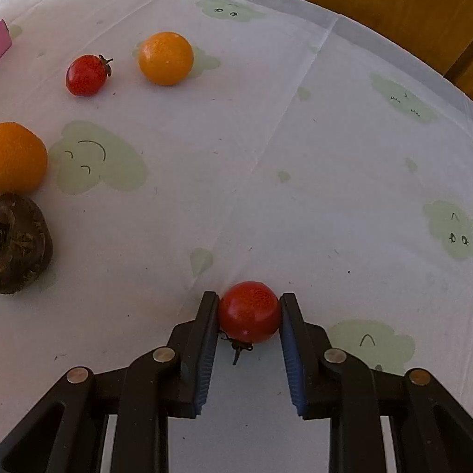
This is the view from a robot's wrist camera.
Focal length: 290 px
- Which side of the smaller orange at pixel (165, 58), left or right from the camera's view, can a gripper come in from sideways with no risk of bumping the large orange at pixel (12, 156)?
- right
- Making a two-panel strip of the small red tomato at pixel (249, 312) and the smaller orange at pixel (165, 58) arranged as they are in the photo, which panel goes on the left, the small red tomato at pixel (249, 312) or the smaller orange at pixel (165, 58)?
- the smaller orange
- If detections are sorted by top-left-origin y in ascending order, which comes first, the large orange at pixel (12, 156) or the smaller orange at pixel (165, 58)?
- the smaller orange
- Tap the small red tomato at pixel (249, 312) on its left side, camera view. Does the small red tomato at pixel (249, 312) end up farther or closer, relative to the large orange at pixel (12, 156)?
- farther
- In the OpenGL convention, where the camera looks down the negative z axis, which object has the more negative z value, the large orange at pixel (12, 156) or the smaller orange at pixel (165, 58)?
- the smaller orange
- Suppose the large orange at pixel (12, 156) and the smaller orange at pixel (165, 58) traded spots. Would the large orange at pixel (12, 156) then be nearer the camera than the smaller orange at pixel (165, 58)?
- no
